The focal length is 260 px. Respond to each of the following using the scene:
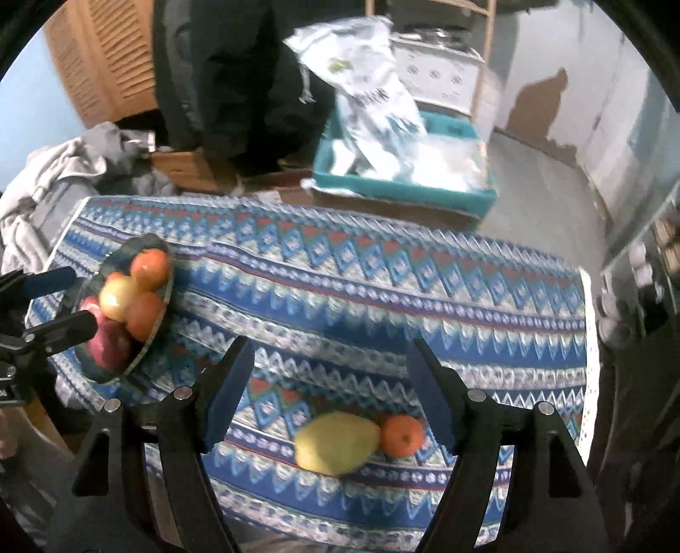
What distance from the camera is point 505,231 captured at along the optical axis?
0.788 m

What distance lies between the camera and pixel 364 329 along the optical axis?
11.75 inches

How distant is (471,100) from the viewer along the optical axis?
466mm

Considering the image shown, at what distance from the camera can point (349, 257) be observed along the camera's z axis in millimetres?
330

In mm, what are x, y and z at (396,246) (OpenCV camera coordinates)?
(85, -36, 323)

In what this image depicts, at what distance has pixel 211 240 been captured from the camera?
348 mm

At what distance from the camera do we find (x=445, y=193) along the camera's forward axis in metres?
0.411

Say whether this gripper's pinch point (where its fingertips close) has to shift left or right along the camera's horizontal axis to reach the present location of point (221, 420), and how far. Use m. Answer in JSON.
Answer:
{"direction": "left", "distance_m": 0.035}

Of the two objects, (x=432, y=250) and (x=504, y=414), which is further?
(x=432, y=250)

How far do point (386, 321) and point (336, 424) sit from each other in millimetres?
136

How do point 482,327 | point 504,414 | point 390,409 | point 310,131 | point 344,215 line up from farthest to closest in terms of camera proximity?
point 310,131 → point 344,215 → point 482,327 → point 390,409 → point 504,414

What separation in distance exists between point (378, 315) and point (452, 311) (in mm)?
94

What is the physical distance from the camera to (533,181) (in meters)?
0.916

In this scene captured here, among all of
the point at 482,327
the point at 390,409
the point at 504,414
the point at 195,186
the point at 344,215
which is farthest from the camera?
the point at 195,186

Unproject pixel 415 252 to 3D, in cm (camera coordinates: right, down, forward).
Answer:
(11.0, -2.8, 32.0)

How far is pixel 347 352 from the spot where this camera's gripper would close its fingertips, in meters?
0.167

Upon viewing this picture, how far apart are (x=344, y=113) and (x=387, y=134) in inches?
3.59

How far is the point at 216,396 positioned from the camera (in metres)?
0.071

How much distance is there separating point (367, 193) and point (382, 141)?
0.121 metres

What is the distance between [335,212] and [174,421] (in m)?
0.334

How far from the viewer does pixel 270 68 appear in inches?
17.06

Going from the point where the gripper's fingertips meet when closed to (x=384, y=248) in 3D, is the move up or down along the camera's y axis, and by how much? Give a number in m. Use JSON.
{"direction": "up", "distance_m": 0.070}

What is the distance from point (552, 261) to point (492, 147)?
1099 millimetres

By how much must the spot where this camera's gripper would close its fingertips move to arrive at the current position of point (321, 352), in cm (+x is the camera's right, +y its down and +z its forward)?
(-0.9, 5.0, 15.8)

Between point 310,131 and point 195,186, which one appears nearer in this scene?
point 310,131

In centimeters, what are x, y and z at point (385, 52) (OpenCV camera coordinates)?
(11.4, -45.0, 38.0)

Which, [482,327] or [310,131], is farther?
[310,131]
